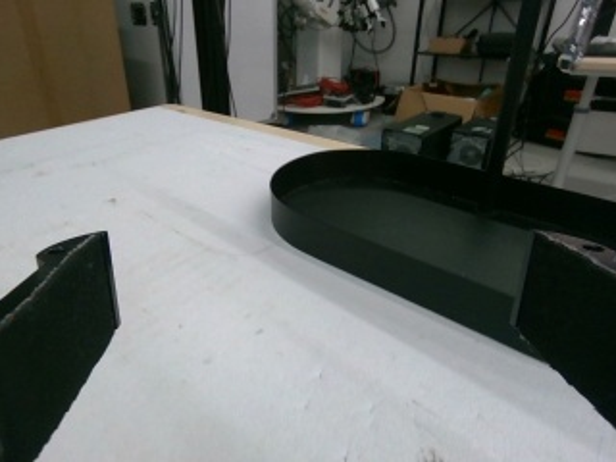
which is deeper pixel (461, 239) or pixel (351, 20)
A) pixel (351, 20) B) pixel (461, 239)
A
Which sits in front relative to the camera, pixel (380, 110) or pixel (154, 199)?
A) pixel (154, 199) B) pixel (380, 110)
A
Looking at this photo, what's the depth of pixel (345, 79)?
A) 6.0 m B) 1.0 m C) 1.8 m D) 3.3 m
D
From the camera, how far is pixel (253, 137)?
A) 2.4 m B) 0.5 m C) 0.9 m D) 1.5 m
B
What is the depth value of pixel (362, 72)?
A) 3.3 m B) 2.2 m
A
